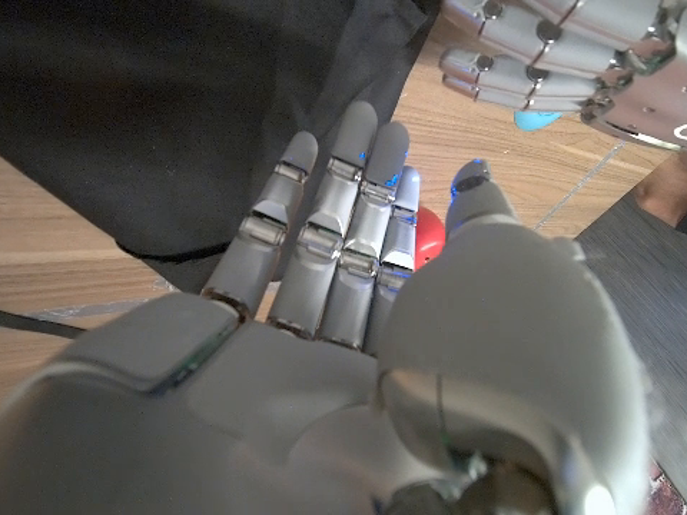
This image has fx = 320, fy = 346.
Which is nearer to us in this shot, the spot at pixel (538, 60) or the spot at pixel (307, 298)?

the spot at pixel (307, 298)

Straight-line distance, the spot at pixel (307, 298) to the spot at pixel (23, 259)?

29.0 centimeters

How far does the camera sit from the spot at pixel (23, 259)?

26.8 centimeters

What's the distance from my viewpoint to the spot at pixel (583, 30)?

15.1 centimeters

is the spot at pixel (308, 62) nearer to camera compared to the spot at pixel (284, 189)
(Y/N)

N

Kindly provide the distance between the spot at pixel (308, 62) and the spot at pixel (583, 30).

15.6 centimeters

How far is the spot at pixel (223, 195) from where the picture was taken?

26.8 centimeters

Based on this photo, what's the distance between the spot at pixel (223, 195) and the spot at pixel (538, 60)?

23.2 centimeters

